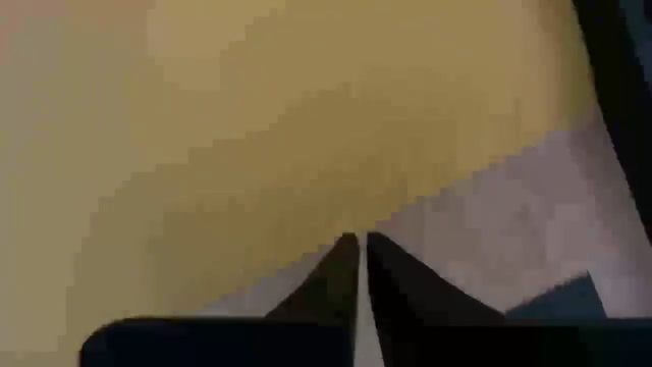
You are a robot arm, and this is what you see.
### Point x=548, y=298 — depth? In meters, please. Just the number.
0.143

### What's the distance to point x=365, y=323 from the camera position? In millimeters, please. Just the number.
138

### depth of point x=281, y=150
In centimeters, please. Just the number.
12.6

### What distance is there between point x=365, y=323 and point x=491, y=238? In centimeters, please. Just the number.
6.4

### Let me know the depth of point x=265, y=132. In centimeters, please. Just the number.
12.5

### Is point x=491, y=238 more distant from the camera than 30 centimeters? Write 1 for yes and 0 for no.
0

